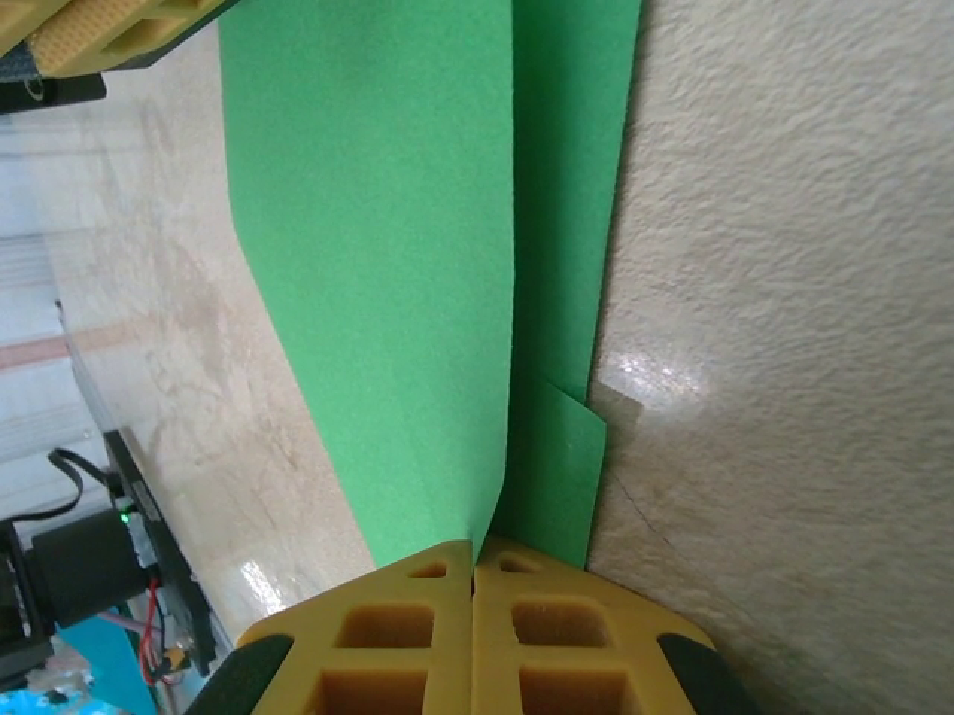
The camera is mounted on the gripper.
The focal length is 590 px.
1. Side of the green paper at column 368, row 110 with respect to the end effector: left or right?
left
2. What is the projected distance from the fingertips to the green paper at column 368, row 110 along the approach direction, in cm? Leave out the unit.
2
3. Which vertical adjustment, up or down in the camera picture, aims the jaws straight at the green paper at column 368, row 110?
up
